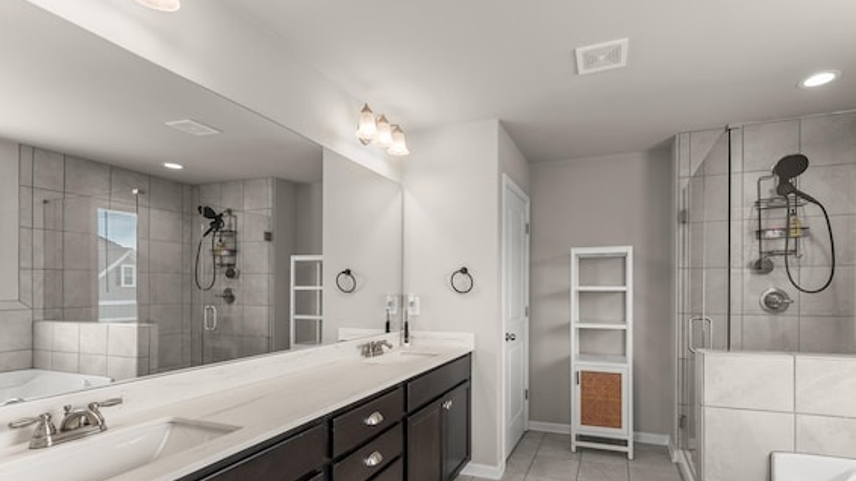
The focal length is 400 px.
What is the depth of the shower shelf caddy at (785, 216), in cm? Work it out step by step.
Edge pixels: (772, 174), (774, 259)
True size ~ 39.0 cm
Size in pixels = sqrt((774 - 772)**2 + (259 - 174)**2) = 85 px
Depth = focal length * true size / size in pixels = 400 * 39.0 / 85 = 183.5 cm
